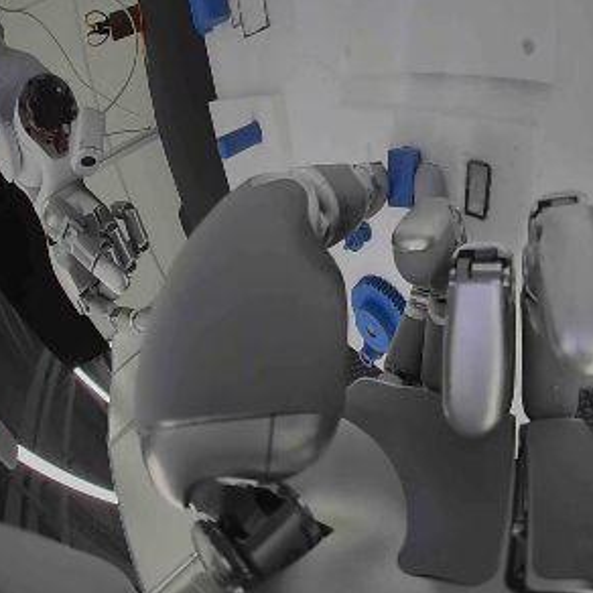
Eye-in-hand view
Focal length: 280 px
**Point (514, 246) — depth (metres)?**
0.096 metres

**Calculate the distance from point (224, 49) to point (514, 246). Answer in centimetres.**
29.4 centimetres

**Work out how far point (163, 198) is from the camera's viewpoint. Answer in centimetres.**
166.5 centimetres

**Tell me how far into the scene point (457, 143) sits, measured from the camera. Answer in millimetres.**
97 millimetres

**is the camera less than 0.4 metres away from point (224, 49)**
Yes

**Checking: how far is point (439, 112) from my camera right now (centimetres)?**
9.8 centimetres

